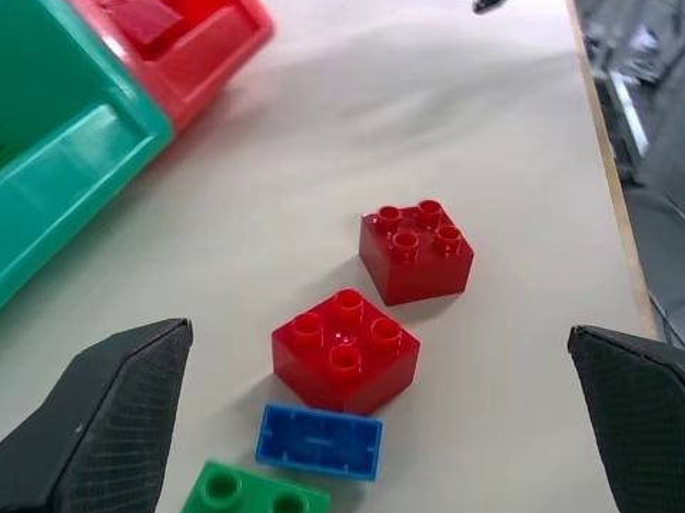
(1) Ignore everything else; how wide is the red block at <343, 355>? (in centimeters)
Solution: Best guess: 3.7cm.
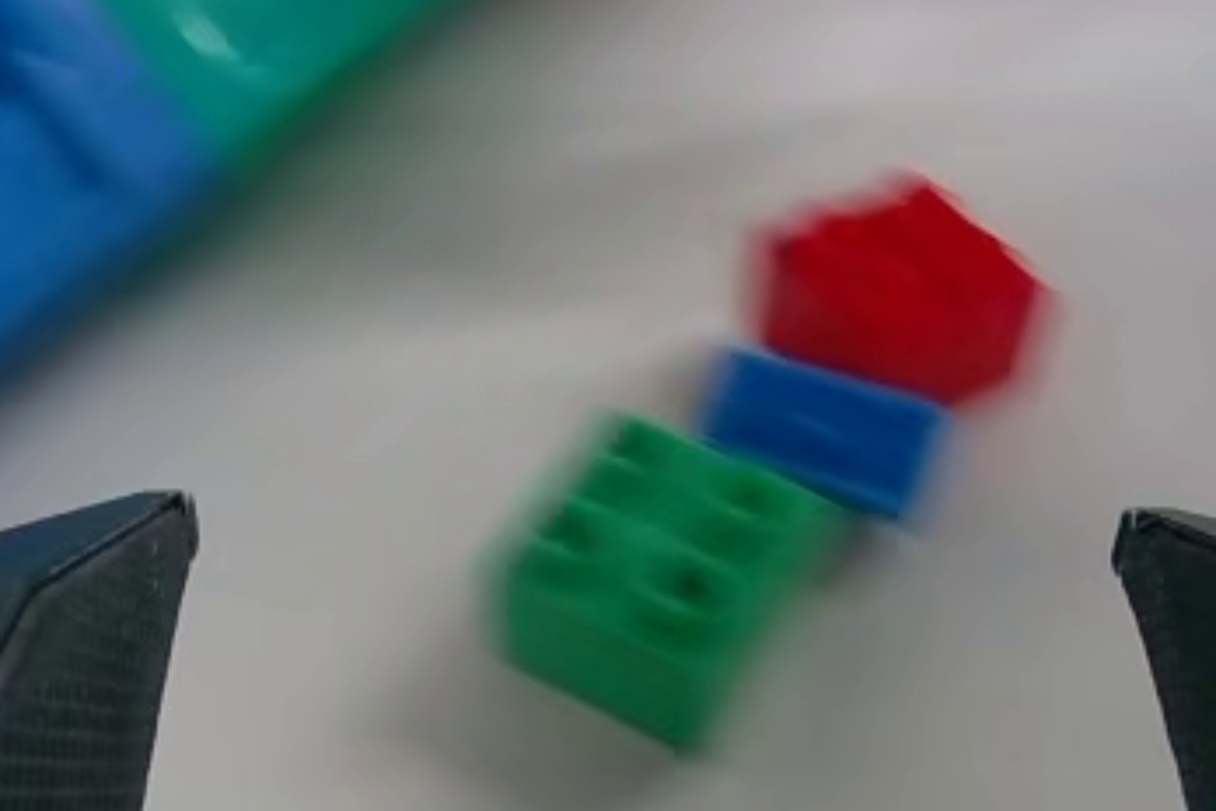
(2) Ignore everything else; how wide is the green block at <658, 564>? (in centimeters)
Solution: Best guess: 3.1cm.
